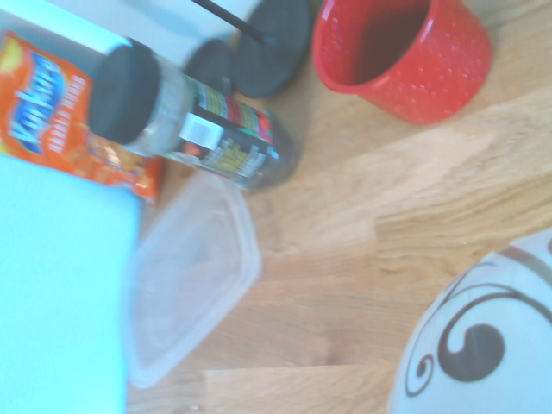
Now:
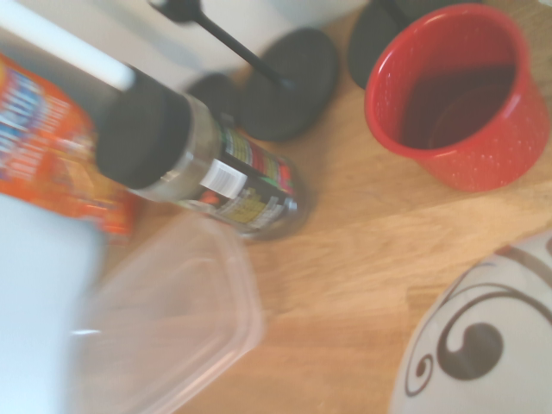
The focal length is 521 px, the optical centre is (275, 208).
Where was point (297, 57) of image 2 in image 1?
[281, 15]
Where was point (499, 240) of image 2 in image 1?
[449, 166]
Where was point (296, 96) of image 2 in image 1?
[280, 52]
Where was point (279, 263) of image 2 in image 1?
[272, 208]
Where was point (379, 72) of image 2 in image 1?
[324, 17]
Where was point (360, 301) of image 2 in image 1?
[337, 234]
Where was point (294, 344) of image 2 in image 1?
[286, 277]
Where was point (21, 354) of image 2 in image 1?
[74, 305]
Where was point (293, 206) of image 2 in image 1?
[275, 154]
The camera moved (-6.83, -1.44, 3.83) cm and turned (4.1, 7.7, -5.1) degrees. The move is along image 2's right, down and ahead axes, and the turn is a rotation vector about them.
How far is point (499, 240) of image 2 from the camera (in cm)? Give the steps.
In image 1: (449, 166)
Lens distortion: small
Without the rotation = (449, 166) rotated by (-4.1, -7.7, 5.1) degrees = (375, 216)
Parallax in x = 375 − 499 = -124 px
Pixels from centre = 375 − 275 = 100 px
Depth = (focal length × move right − pixels from centre × move ahead) / parallax = (521 × (-6.83) − 100 × 3.83) / (-124) = (-3558.43 − 383) / (-124) = -3941.43 / (-124) = 31.8 cm
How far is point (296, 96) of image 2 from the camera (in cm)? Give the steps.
In image 1: (280, 52)
Lens distortion: small
Without the rotation = (280, 52) rotated by (-4.1, -7.7, 5.1) degrees = (222, 89)
Parallax in x = 222 − 296 = -74 px
Pixels from centre = 222 − 275 = -53 px
Depth = (focal length × move right − pixels from centre × move ahead) / parallax = (521 × (-6.83) − (-53) × 3.83) / (-74) = (-3558.43 − (-202.99)) / (-74) = -3355.44 / (-74) = 45.3 cm
